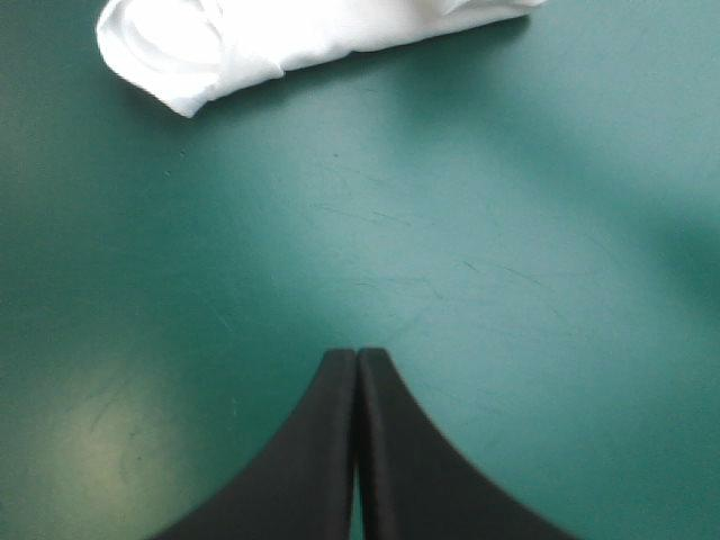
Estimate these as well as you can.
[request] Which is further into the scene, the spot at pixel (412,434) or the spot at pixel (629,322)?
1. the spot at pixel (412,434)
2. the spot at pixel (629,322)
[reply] 2. the spot at pixel (629,322)
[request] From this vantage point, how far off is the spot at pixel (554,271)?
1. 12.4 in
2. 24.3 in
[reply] 1. 12.4 in
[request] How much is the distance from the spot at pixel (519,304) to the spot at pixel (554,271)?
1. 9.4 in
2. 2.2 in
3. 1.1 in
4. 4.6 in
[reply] 3. 1.1 in
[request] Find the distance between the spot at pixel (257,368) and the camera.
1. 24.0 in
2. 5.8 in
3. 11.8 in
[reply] 3. 11.8 in
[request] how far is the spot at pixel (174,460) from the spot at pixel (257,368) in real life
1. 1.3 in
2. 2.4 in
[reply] 2. 2.4 in
